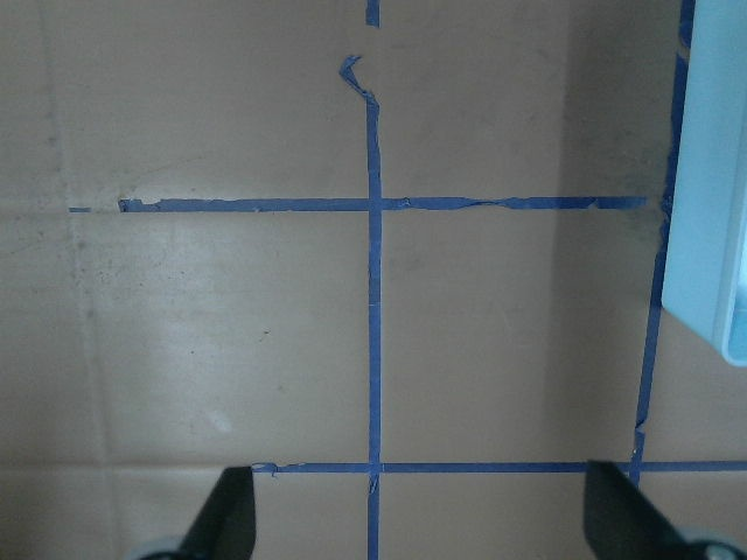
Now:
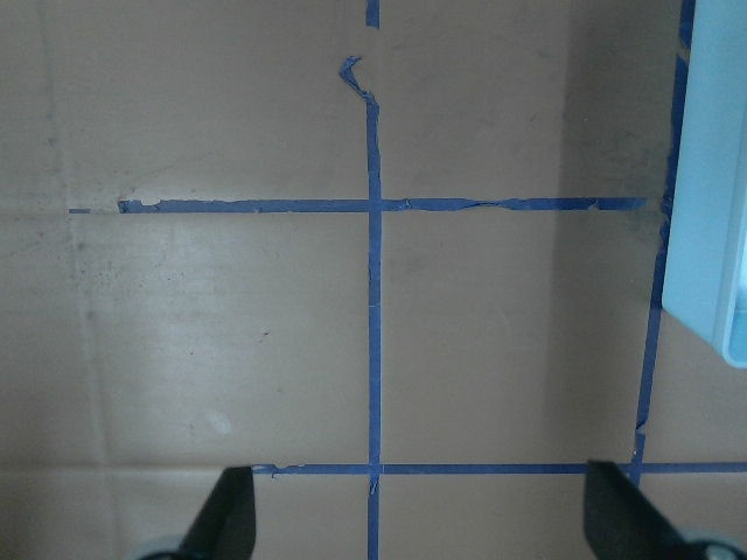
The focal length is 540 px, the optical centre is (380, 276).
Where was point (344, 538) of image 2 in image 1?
[345, 537]
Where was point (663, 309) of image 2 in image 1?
[663, 308]
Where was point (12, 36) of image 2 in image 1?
[12, 36]
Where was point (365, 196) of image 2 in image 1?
[365, 195]
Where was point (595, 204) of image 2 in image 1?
[595, 203]
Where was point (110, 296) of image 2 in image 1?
[110, 295]
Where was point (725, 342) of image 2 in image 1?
[724, 341]
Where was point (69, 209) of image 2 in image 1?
[69, 208]
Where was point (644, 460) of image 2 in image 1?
[644, 458]
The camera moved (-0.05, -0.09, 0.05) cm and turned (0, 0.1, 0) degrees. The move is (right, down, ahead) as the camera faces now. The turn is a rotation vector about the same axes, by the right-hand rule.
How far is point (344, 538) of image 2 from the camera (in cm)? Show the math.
Same point in image 1: (345, 537)
Lens distortion: small
Corrected for the turn = (345, 537) rotated by (0, -0.1, 0) degrees = (344, 537)
Disparity in y = 537 - 538 = -1 px, too small to triangulate
Depth ≈ 51.3 cm
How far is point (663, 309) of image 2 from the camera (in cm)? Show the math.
Same point in image 1: (663, 308)
Lens distortion: small
Corrected for the turn = (663, 308) rotated by (0, -0.1, 0) degrees = (662, 308)
Disparity in x = 662 - 663 = -1 px, too small to triangulate
Depth ≈ 45.8 cm
